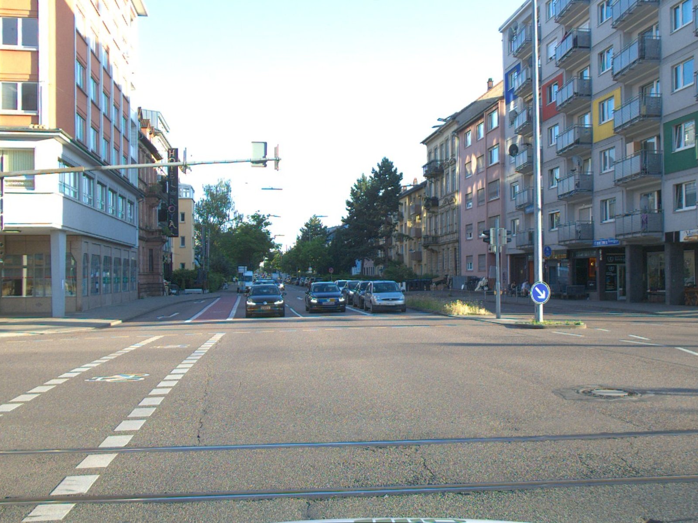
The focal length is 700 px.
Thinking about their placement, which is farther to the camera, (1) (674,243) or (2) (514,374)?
(1) (674,243)

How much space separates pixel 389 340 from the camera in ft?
47.9

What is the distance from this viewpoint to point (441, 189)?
7546 cm

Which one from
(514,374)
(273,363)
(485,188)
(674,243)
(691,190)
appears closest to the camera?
(514,374)

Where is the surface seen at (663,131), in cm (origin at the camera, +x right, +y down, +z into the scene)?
(1572, -620, 3463)

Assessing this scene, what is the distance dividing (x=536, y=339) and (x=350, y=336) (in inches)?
162

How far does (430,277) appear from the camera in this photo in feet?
243

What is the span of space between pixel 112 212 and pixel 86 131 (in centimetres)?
766

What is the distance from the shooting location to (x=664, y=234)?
3486cm

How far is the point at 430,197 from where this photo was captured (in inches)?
3112

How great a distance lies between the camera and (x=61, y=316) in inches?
1250

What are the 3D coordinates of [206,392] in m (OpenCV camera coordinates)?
(-1.77, 1.55, 8.83)

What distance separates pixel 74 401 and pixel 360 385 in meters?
3.41

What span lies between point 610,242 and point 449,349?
110 ft

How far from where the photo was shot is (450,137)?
71619 millimetres

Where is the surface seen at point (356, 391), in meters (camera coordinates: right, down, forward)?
(0.09, 1.51, 8.57)

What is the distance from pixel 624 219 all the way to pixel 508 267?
20.2 m

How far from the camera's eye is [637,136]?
126ft

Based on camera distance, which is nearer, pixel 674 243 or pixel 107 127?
pixel 674 243

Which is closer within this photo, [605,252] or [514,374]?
[514,374]

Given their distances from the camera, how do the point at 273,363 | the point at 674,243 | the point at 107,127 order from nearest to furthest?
the point at 273,363, the point at 674,243, the point at 107,127

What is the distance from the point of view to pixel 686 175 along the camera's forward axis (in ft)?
108

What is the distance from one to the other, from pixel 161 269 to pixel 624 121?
52739mm
